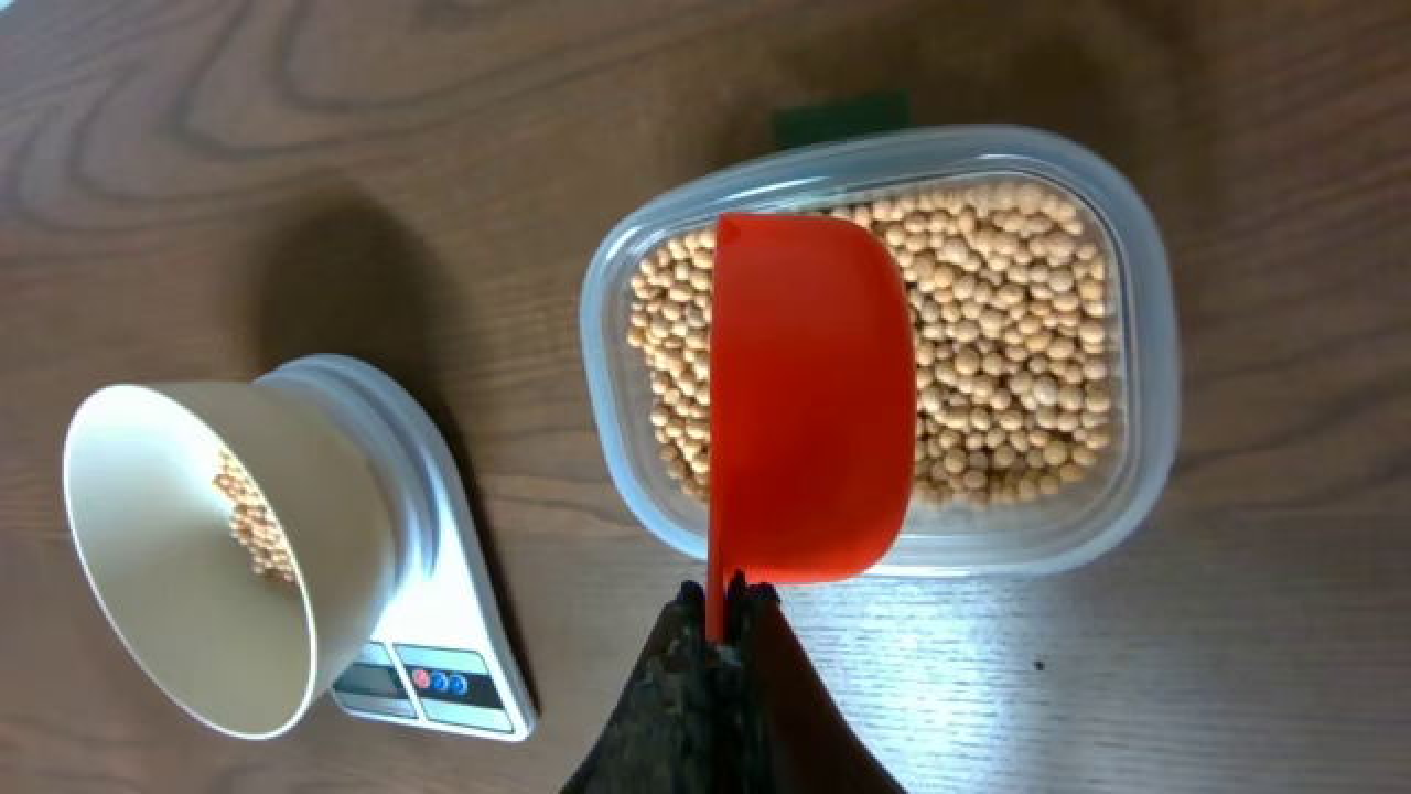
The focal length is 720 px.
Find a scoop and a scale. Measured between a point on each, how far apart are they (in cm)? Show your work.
Scoop: at (810, 327), depth ≈ 9.9 cm
Scale: at (433, 680), depth ≈ 39.1 cm
Gap in the image plane ≈ 23.2 cm
Depth gap = 39.1 - 9.9 = 29.2 cm
Straight-line distance = sqrt(gap in the image plane^2 + depth gap^2) = sqrt(23.2^2 + 29.2^2) = 37.3 cm
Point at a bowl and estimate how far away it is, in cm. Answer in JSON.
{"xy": [1017, 539], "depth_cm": 19.4}
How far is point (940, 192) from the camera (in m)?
0.188
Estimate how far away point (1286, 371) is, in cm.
21.3
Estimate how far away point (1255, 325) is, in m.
0.213
